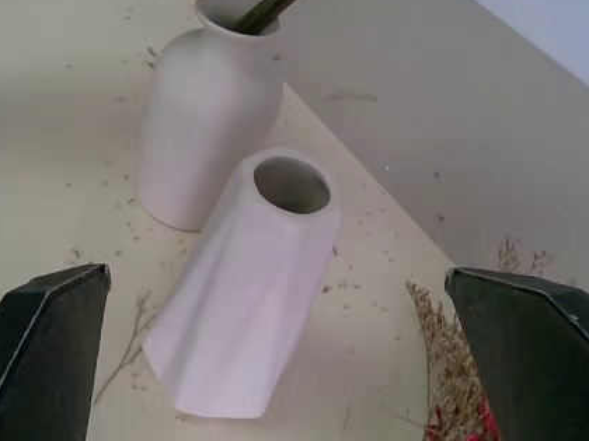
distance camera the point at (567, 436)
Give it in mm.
Approx. 75 mm.
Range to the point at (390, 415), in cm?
Approx. 33.0 cm.
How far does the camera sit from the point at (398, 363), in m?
Approx. 0.356 m.
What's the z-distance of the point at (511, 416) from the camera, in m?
Approx. 0.087 m.
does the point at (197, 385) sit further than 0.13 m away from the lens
Yes.
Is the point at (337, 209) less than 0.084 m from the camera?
No.
